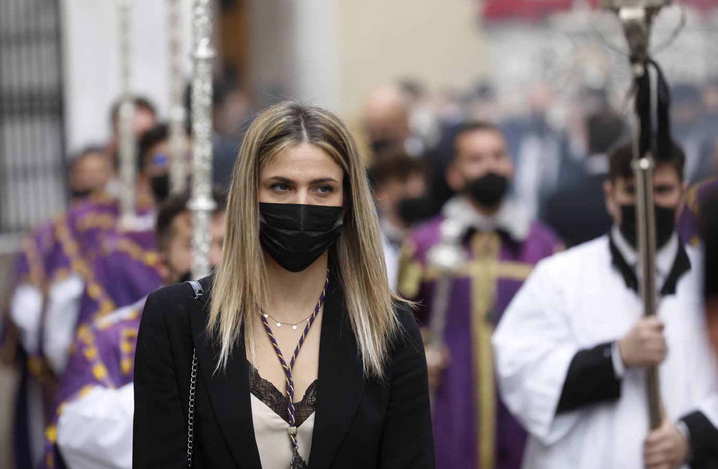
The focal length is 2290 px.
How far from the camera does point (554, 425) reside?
923cm

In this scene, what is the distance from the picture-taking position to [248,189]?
5988 millimetres

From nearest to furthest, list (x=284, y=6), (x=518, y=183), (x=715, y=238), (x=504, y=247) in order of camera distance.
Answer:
(x=715, y=238) < (x=504, y=247) < (x=518, y=183) < (x=284, y=6)

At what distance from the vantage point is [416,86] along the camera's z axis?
28187 mm

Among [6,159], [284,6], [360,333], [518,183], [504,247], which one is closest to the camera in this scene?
[360,333]

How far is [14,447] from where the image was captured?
13.9 metres

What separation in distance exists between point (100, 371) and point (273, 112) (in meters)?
2.89

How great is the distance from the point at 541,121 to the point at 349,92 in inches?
431

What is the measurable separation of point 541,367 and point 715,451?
934 mm

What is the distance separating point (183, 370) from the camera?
231 inches

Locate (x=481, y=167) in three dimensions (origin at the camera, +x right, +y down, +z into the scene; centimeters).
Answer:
(68, -37, 1280)

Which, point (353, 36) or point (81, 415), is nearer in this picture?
point (81, 415)

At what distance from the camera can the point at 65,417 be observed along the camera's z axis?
28.1ft

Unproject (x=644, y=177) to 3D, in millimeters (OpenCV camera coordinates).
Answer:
(1075, -215, 8617)

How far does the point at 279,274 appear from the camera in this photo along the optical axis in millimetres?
6262

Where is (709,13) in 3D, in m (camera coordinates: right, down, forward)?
(6.27, -3.96, 40.91)

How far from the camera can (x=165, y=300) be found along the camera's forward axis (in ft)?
19.4

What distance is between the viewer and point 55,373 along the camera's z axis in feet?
44.5

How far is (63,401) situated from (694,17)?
32906 millimetres

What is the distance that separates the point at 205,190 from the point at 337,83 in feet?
95.9

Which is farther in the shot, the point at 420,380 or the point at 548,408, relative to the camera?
the point at 548,408

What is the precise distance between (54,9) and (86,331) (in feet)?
38.6

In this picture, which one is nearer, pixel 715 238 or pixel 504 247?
pixel 715 238
